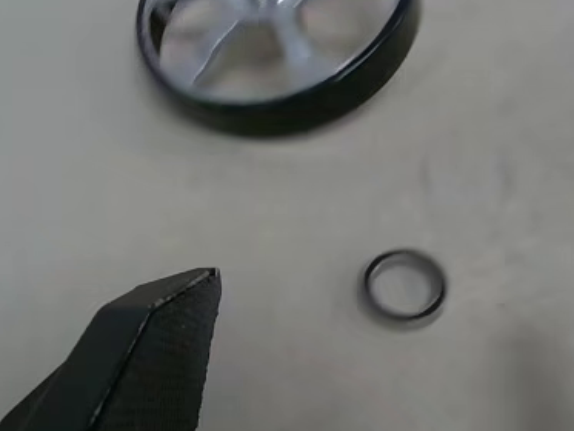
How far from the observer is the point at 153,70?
6.86 inches

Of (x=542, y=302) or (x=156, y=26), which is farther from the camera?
(x=156, y=26)

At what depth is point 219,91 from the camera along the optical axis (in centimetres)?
18.5

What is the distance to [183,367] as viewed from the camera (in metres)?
0.09

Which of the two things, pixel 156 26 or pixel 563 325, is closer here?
pixel 563 325

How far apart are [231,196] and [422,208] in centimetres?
5.1

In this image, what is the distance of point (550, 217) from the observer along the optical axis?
151 mm

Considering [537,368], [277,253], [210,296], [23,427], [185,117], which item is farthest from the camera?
[185,117]

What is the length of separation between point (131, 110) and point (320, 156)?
0.06 meters

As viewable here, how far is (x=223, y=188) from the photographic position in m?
0.17

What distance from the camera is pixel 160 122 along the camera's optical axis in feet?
0.60

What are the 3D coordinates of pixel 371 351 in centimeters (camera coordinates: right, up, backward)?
(1.9, -3.0, -13.3)

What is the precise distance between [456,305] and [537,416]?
3.0 centimetres

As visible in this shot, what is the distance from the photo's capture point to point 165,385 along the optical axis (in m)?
0.08

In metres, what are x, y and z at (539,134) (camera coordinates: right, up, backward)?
(0.073, 0.023, -0.168)

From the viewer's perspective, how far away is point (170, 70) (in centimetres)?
17.8

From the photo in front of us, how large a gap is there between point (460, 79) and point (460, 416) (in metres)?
0.11

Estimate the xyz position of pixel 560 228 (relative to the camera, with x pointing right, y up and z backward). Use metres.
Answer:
(0.070, -0.003, -0.148)

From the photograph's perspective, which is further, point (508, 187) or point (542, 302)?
point (508, 187)

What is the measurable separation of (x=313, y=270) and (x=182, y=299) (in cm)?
6.4

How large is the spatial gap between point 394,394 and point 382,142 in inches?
2.96

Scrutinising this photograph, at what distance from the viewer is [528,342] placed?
0.428 feet

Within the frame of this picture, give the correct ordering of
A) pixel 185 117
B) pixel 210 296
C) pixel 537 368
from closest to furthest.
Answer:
pixel 210 296 < pixel 537 368 < pixel 185 117
